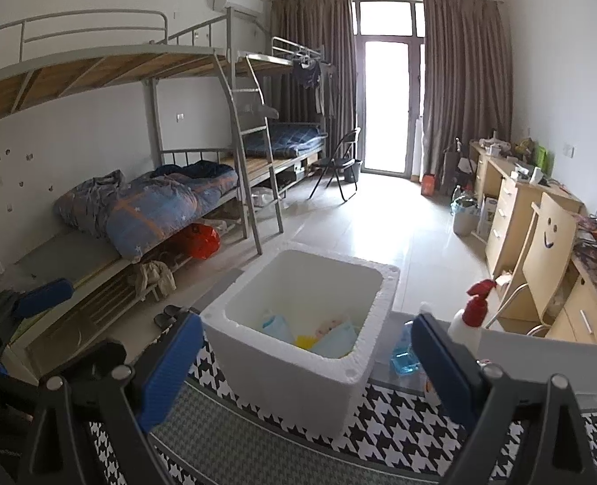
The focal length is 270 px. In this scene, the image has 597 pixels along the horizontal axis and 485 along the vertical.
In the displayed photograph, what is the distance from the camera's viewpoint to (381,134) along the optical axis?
348.1cm

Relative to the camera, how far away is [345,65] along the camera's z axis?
302.9 cm

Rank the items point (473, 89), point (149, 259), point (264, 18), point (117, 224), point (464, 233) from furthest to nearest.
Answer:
point (264, 18)
point (473, 89)
point (464, 233)
point (149, 259)
point (117, 224)

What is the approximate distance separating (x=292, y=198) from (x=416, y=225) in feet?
4.449

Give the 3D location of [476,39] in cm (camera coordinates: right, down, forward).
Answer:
(219.1, -253.1, 212.8)

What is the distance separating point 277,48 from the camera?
2.028 metres

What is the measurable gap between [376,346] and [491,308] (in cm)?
162.5

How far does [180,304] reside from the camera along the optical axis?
5.087 ft

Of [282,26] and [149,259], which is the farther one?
[282,26]

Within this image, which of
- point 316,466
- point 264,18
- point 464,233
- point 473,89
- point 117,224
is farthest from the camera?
point 264,18

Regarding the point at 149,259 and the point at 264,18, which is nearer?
the point at 149,259

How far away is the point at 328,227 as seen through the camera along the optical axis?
240.1 cm

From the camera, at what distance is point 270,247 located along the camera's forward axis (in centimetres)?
213.0

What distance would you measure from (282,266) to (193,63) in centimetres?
202.0

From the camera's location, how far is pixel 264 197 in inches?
95.74

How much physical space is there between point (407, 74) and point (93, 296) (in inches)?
161.44

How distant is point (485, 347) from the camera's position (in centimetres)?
36.8

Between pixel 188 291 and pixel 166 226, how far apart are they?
0.572 meters

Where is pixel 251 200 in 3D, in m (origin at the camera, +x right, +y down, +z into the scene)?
(-0.327, -0.289, 1.862)

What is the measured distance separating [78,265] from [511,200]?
8.476 ft

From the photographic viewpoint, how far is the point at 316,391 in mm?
221

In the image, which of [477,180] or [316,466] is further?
[477,180]

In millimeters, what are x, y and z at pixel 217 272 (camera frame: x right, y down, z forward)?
(-559, 207, 1833)
